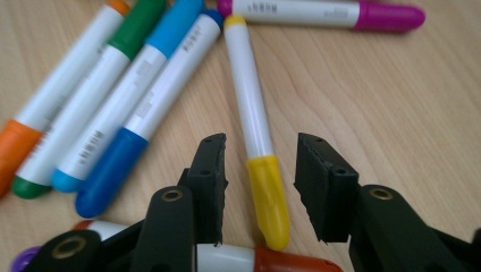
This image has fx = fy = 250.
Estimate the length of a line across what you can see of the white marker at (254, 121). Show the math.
True size: about 13.4 cm
Endpoints: (235, 16), (278, 249)
Size in pixels = sqrt((278 - 235)^2 + (249 - 16)^2) = 237 px
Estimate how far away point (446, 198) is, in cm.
14.7
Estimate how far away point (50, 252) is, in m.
0.052
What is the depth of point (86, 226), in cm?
11.8
